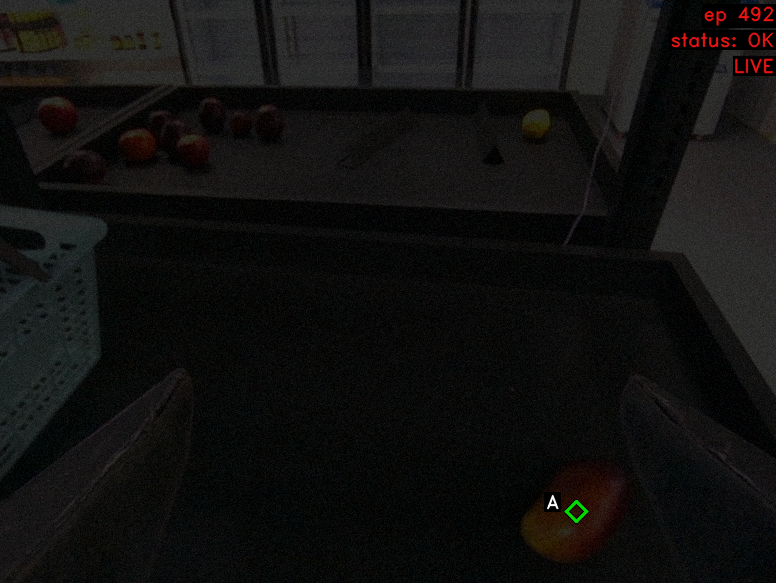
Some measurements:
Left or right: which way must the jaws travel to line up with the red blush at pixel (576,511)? right
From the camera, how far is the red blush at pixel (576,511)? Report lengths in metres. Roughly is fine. around 0.45 m
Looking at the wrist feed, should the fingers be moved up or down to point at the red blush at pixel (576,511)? down
